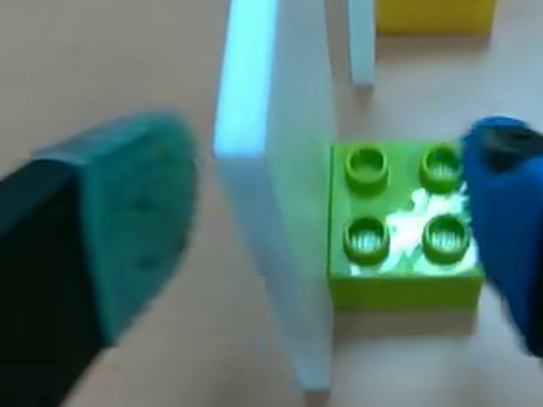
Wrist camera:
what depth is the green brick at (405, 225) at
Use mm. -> 160 mm
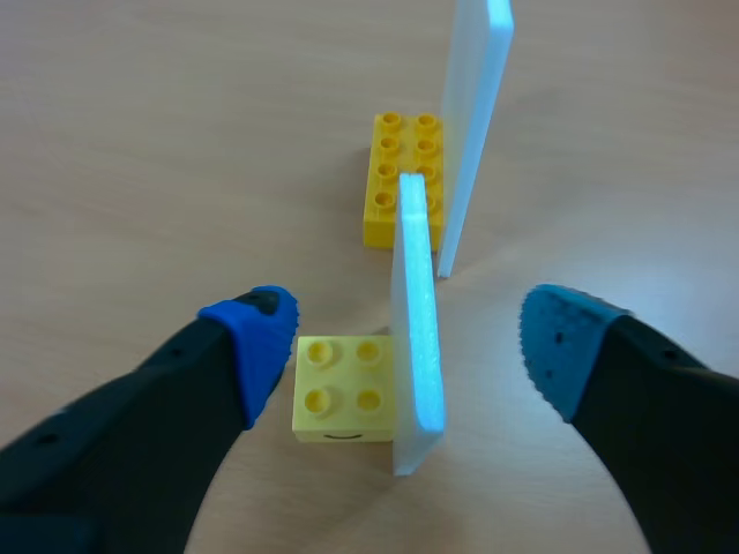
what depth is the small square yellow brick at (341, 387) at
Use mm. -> 140 mm
